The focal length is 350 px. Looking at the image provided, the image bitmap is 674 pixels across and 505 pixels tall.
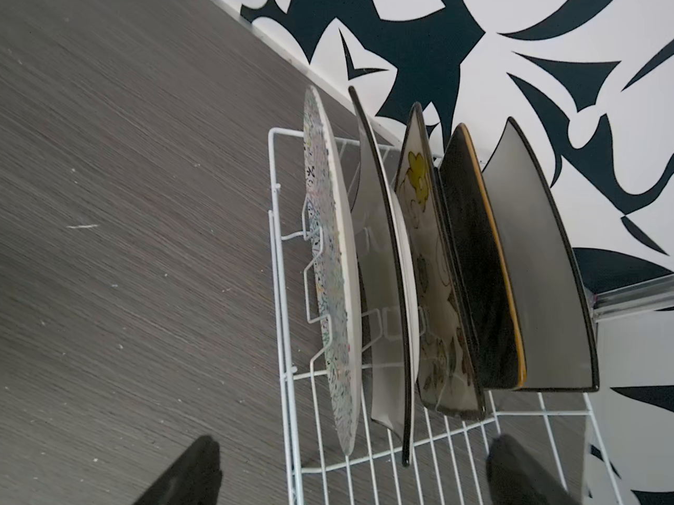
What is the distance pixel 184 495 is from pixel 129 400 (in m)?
0.30

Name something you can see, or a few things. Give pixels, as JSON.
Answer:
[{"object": "round squiggle plate", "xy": [336, 271]}]

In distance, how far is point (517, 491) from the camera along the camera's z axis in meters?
0.07

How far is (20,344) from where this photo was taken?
302 millimetres

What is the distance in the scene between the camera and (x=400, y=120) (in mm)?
549

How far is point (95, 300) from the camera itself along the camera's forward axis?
1.087ft

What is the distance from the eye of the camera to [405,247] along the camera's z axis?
0.21 metres

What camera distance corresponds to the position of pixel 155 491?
69 mm

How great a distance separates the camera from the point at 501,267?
242 millimetres

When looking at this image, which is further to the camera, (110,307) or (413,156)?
(110,307)

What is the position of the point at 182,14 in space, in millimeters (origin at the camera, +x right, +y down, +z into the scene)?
(-197, -288, 467)

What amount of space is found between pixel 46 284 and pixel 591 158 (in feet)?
2.09

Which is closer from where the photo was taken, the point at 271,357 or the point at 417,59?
the point at 271,357

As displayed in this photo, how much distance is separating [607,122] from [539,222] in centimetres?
26.0

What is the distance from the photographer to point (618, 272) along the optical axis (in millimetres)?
582

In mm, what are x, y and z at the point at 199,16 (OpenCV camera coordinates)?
(-180, -291, 475)

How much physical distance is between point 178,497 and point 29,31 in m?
0.50
